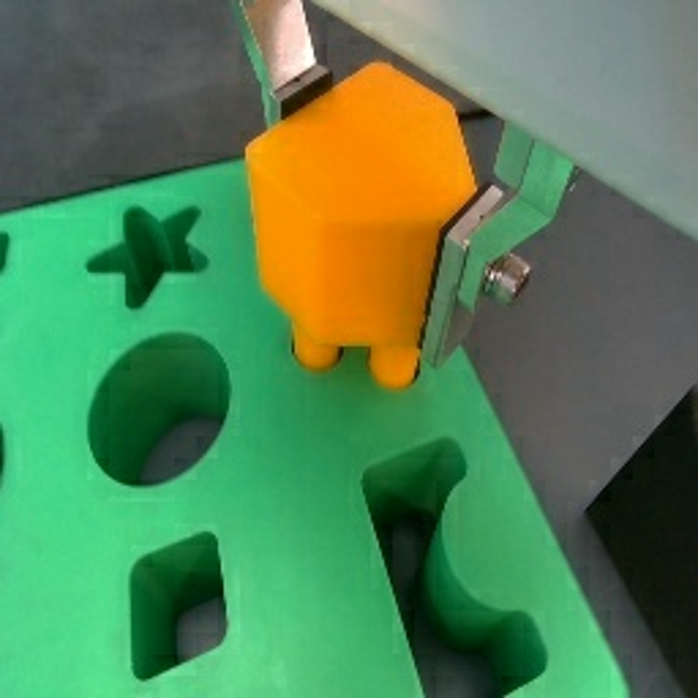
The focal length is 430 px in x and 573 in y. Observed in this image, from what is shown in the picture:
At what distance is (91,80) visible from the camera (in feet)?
0.941

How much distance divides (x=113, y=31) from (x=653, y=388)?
375mm

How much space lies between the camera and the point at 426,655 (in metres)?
0.167

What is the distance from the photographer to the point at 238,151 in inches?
12.50

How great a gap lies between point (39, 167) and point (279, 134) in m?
0.247

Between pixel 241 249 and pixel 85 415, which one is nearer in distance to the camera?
pixel 85 415

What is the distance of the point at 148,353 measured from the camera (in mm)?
182

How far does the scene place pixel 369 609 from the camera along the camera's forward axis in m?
0.130

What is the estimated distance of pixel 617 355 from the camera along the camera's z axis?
0.243m

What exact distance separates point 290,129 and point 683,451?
155 millimetres

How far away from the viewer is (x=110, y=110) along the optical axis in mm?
292

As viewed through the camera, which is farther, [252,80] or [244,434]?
[252,80]

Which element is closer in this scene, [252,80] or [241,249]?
[241,249]

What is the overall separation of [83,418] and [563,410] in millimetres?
224

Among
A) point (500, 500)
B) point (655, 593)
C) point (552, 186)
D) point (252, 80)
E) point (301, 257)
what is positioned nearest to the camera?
point (552, 186)

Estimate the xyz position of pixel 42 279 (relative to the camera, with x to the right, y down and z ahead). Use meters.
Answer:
(-0.136, -0.025, 0.193)

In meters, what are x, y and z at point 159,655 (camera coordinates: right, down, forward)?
(-0.061, 0.077, 0.143)

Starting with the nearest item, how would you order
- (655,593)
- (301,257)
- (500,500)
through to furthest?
(301,257), (500,500), (655,593)

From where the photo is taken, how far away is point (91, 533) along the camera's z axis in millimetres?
139

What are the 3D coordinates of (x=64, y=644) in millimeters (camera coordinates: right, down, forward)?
(-81, 64, 124)

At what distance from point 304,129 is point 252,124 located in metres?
0.211

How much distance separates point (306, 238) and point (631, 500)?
0.155 meters

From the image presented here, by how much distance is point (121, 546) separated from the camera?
0.138m
